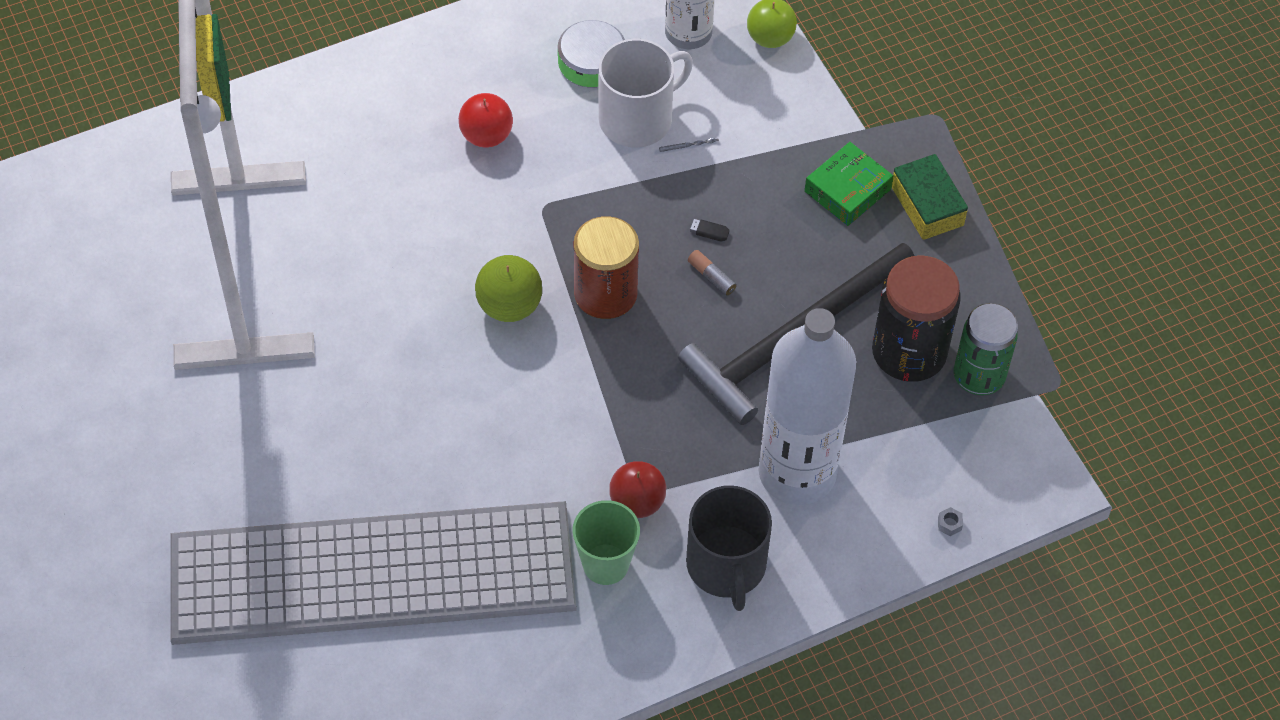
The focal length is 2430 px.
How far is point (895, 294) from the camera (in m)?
2.68
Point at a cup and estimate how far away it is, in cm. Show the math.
Pixel: (606, 540)
Edge pixels: (589, 578), (616, 502)
Size in pixels = sqrt((616 - 589)^2 + (578 - 502)^2) = 81 px
Physical size ≈ 8.7 cm
Distance from the camera = focal length * physical size / size in pixels = 2430 * 8.7 / 81 = 261.0 cm
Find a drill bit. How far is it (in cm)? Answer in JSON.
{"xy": [686, 144], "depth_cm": 295.7}
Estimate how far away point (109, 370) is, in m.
2.78
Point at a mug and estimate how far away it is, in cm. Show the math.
Pixel: (638, 91)
Edge pixels: (621, 144), (652, 42)
Size in pixels = sqrt((652 - 621)^2 + (144 - 42)^2) = 107 px
Physical size ≈ 12.7 cm
Distance from the camera = focal length * physical size / size in pixels = 2430 * 12.7 / 107 = 288.4 cm
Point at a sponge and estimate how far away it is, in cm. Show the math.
Pixel: (929, 196)
Edge pixels: (909, 163), (949, 230)
Size in pixels = sqrt((949 - 909)^2 + (230 - 163)^2) = 78 px
Physical size ≈ 9.5 cm
Distance from the camera = focal length * physical size / size in pixels = 2430 * 9.5 / 78 = 296.0 cm
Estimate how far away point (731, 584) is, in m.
2.62
